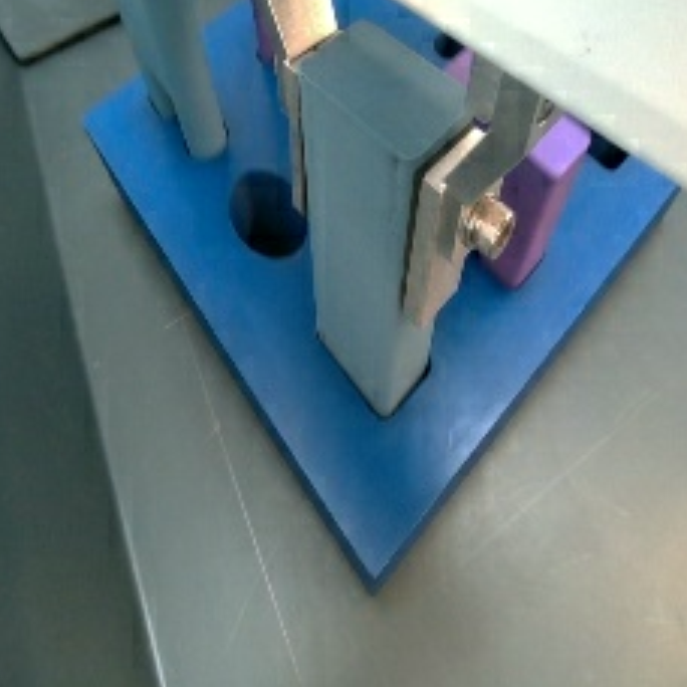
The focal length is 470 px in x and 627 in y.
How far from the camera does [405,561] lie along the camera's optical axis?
212mm

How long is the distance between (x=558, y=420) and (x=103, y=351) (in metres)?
0.240

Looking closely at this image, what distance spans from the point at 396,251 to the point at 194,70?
0.423 ft

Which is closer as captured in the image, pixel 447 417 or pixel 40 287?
pixel 447 417

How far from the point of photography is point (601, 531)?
0.694 feet

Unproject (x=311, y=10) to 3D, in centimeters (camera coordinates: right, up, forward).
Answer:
(-0.9, 6.8, 12.6)

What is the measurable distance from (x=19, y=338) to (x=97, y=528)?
7.8 centimetres

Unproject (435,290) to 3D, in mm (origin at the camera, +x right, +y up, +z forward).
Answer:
(26, 11, 133)

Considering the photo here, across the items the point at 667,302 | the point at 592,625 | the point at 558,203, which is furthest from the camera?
the point at 667,302

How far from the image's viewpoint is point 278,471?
0.229 m

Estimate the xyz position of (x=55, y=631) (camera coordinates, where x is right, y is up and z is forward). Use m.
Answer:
(-0.105, -0.079, 0.171)

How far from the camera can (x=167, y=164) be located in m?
0.235

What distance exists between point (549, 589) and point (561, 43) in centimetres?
18.7

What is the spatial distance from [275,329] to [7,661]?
124 millimetres

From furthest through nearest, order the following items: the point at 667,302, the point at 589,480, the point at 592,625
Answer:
the point at 667,302 → the point at 589,480 → the point at 592,625

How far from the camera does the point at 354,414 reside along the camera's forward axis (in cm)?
18.5

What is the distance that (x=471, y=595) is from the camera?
205 mm

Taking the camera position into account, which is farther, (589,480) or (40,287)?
(40,287)

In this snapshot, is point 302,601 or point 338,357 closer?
point 338,357

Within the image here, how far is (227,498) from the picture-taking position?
0.226m

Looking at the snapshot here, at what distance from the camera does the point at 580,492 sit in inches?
8.59

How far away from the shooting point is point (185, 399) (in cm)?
24.5

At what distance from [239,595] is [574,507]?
154 mm
